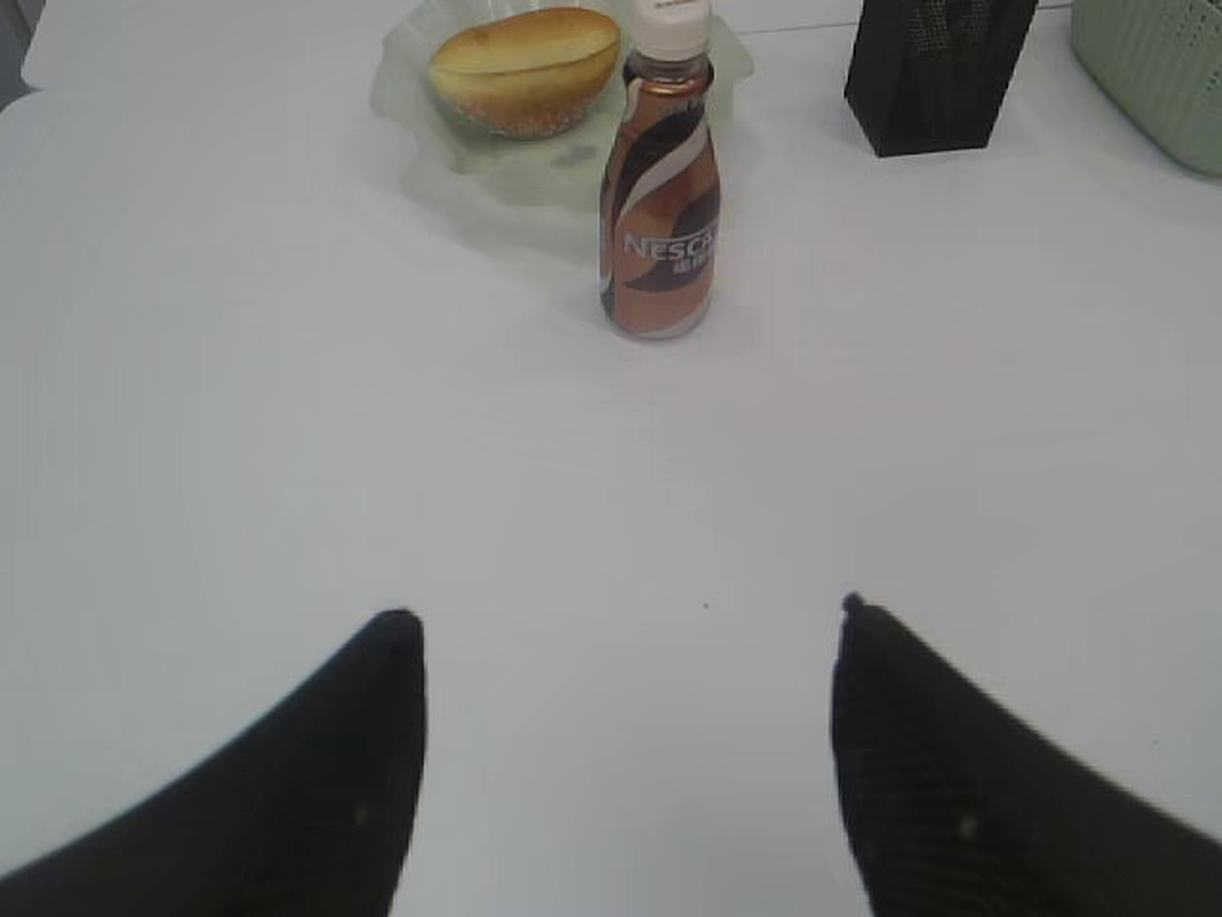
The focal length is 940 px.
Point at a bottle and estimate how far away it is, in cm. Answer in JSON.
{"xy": [661, 203], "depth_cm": 41.8}
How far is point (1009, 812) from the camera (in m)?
0.075
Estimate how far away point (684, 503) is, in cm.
42.1
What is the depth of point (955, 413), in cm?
45.4
